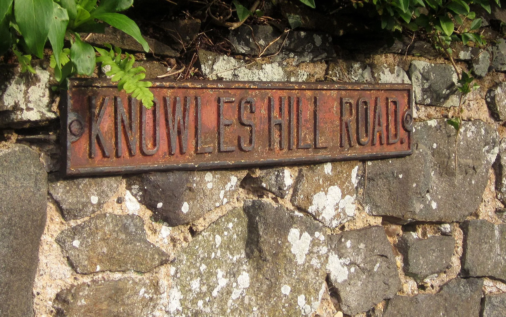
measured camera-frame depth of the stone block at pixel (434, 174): 1.84 m
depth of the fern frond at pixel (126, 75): 1.31 m
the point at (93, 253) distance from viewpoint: 1.40 m
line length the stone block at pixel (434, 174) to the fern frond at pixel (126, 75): 0.95 m
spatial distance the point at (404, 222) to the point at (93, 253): 0.86 m
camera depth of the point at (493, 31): 1.99 m
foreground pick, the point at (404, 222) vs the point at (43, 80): the point at (43, 80)
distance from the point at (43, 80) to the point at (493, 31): 1.34 m
